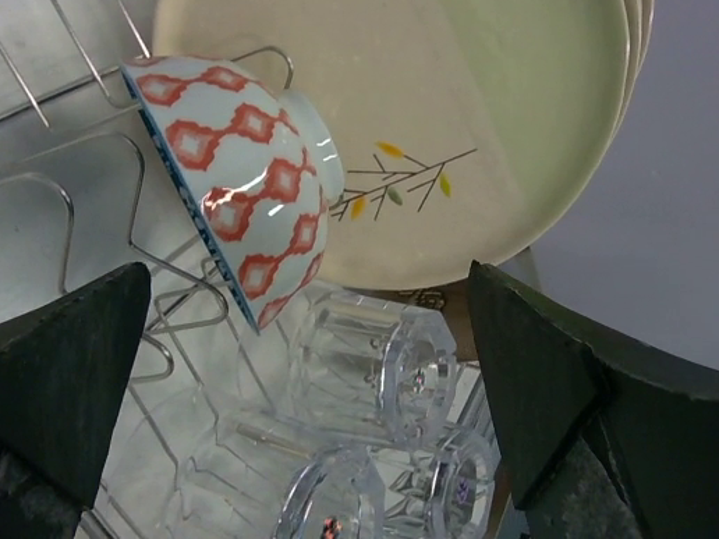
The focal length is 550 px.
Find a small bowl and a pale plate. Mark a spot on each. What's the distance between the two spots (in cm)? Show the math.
Small bowl: at (250, 156), depth ~ 17.0 cm
Pale plate: at (442, 6), depth ~ 21.6 cm
Difference across the image ~ 9.5 cm
Depth difference = 21.6 - 17.0 = 4.6 cm
Straight-line distance = sqrt(difference across the image**2 + depth difference**2) = sqrt(9.5**2 + 4.6**2) = 10.6 cm
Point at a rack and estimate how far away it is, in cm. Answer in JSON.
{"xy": [24, 184], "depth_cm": 22.9}
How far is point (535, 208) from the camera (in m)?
0.248
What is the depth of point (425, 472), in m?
0.277
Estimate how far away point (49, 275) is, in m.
0.235
